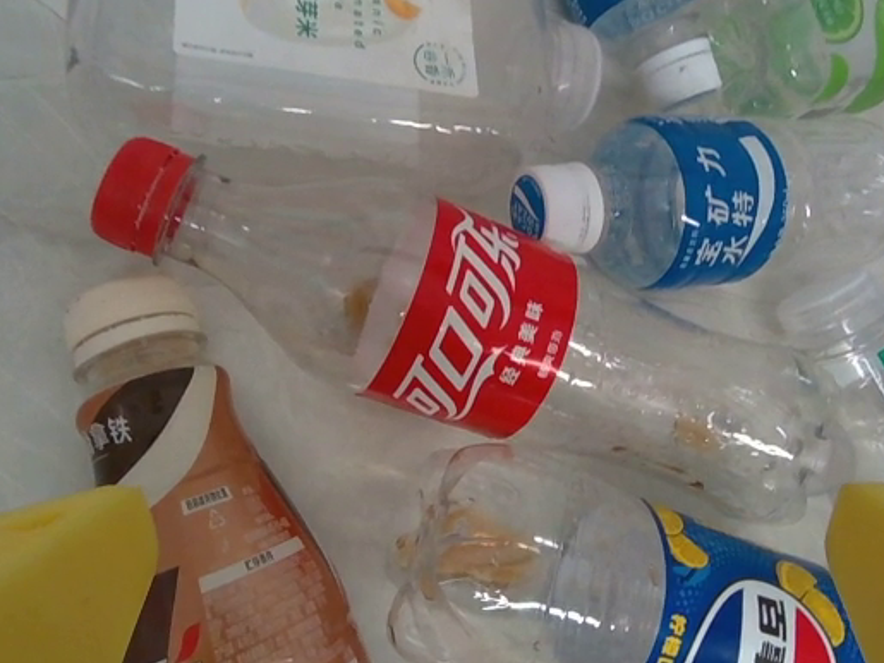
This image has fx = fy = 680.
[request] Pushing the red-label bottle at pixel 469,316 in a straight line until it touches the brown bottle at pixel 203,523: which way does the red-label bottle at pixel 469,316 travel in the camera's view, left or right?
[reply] left
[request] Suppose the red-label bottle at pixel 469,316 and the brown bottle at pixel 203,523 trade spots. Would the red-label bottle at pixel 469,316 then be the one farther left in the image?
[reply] yes
